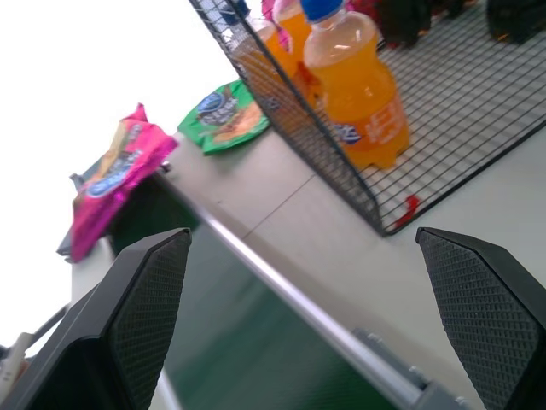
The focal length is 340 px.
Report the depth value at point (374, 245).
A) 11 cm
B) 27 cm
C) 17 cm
B
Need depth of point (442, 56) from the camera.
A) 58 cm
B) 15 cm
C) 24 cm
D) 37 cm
D
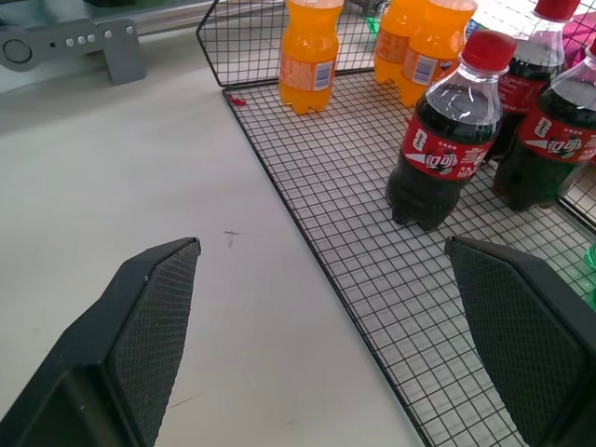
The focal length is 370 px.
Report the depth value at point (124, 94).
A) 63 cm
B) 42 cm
B
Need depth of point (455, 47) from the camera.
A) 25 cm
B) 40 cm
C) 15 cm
B
